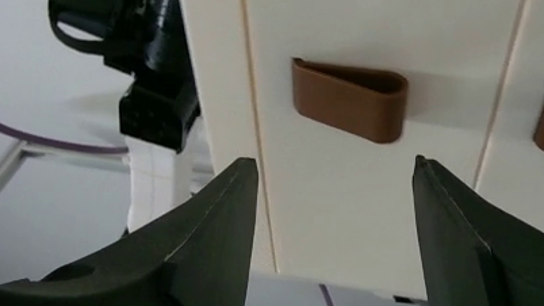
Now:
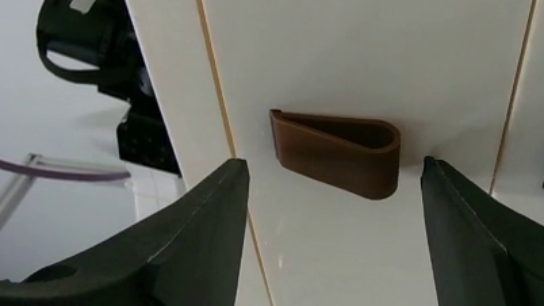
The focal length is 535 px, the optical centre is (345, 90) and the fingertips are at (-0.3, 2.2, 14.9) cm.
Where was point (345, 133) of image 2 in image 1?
[359, 79]
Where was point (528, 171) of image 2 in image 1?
[520, 122]
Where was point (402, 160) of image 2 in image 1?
[408, 109]
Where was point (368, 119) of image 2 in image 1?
[380, 70]
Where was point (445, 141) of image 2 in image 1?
[448, 92]
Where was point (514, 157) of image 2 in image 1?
[509, 109]
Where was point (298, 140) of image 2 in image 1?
[315, 87]
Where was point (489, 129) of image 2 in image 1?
[487, 81]
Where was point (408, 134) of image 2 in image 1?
[415, 85]
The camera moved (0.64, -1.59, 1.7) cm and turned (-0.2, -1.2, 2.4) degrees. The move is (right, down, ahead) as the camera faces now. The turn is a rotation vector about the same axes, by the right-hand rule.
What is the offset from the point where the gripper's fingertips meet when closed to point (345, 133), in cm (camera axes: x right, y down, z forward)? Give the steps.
In image 1: (359, 79)
Lens distortion: small
Corrected for the turn = (359, 79) rotated by (0.2, 1.2, -2.4) degrees = (370, 76)
Shift in y = 76 - 133 = -57 px
Pixels from centre = 76 - 90 = -14 px
Depth = (focal length × move down - pixels from centre × move ahead) / shift = (535 × (-1.59) - (-14) × 1.7) / (-57) = (-850.65 - (-23.8)) / (-57) = -826.85 / (-57) = 14.5 cm
Right of the camera = (x - centre x) × depth / focal length = (345 - 345) × 14.5 / 535 = 0.0 cm
Down from the camera = (y - centre y) × depth / focal length = (133 - 90) × 14.5 / 535 = 1.2 cm
From the fingertips = (right, down, depth) - fingertips = (0.0, 1.2, 14.5) - (-0.3, 2.2, 14.9) = (0.3, -1.0, -0.4) cm
Between the fingers? yes
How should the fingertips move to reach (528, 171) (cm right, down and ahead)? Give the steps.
In image 1: (520, 122)
Lens distortion: small
Corrected for the turn = (520, 122) rotated by (0.2, 1.2, -2.4) degrees = (534, 113)
Shift in y = 113 - 171 = -58 px
Pixels from centre = 113 - 90 = 23 px
Depth = (focal length × move down - pixels from centre × move ahead) / shift = (535 × (-1.59) - 23 × 1.7) / (-58) = (-850.65 - 39.1) / (-58) = -889.75 / (-58) = 15.3 cm
Right of the camera = (x - centre x) × depth / focal length = (528 - 345) × 15.3 / 535 = 5.2 cm
Down from the camera = (y - centre y) × depth / focal length = (171 - 90) × 15.3 / 535 = 2.3 cm
From the fingertips = (right, down, depth) - fingertips = (5.2, 2.3, 15.3) - (-0.3, 2.2, 14.9) = (5.5, 0.1, 0.4) cm
Between the fingers? no
